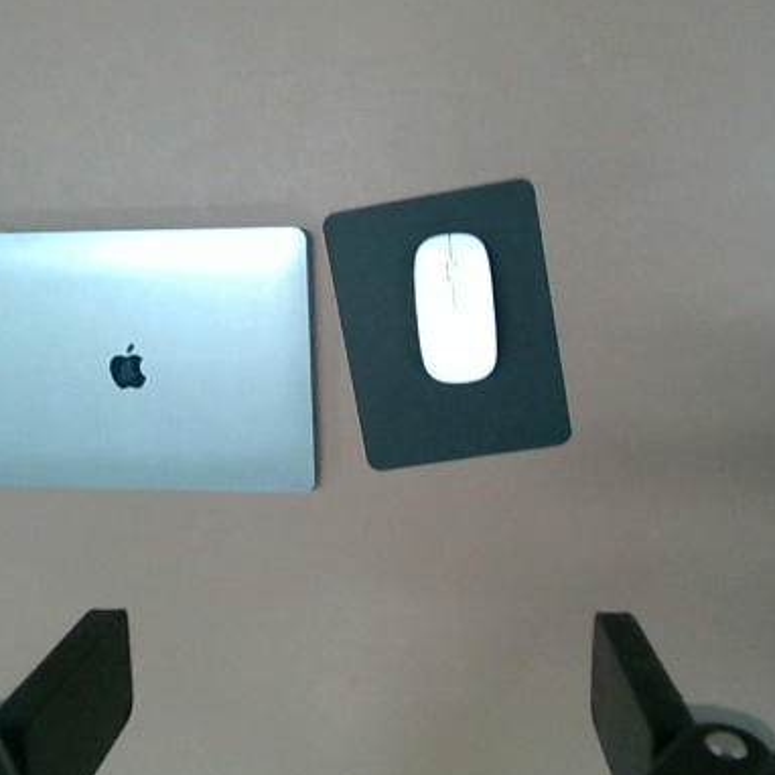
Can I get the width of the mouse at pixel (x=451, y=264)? 0.059 meters.
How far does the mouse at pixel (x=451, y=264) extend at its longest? 0.112 meters.
